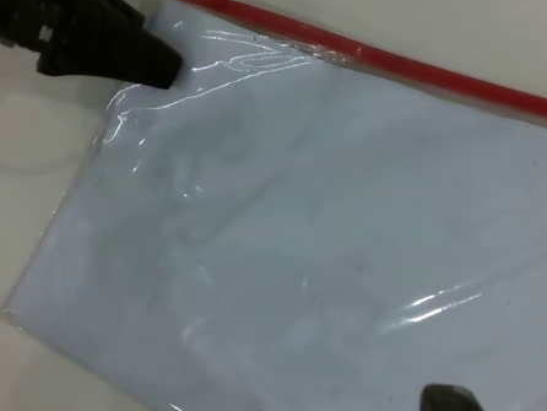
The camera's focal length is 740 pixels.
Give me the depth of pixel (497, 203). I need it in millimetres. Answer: 333
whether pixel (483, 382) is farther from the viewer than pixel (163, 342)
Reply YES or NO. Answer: NO
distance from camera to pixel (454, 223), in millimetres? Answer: 336
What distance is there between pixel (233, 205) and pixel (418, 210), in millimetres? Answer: 94
